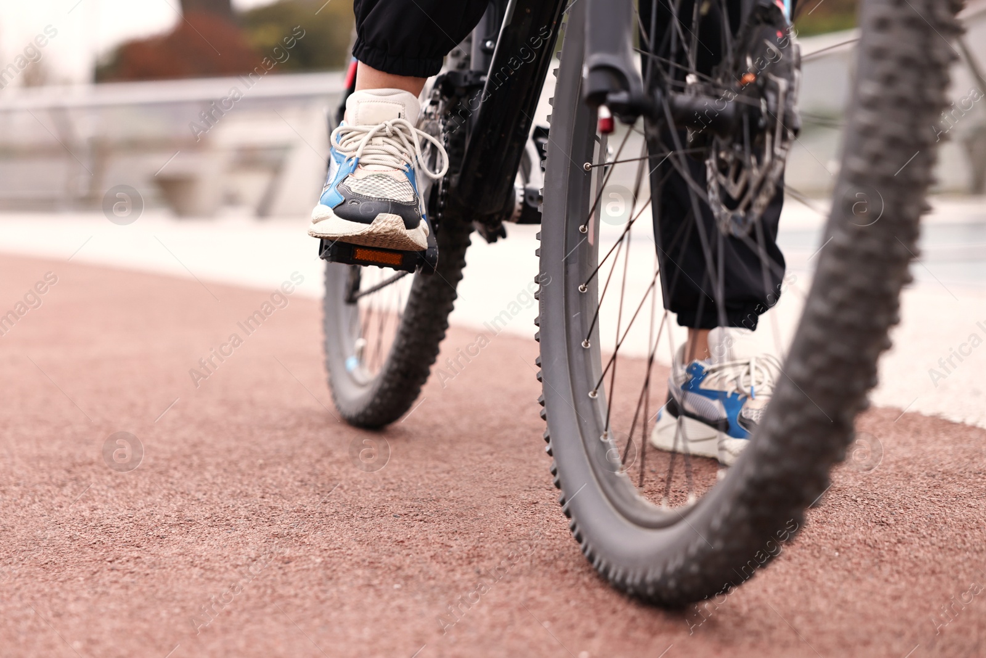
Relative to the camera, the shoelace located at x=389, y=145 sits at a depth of 1.25m.
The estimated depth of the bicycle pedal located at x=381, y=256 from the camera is 1.24m.
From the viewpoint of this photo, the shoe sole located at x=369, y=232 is 1.21m away.
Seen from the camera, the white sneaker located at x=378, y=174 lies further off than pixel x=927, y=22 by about 0.38m.
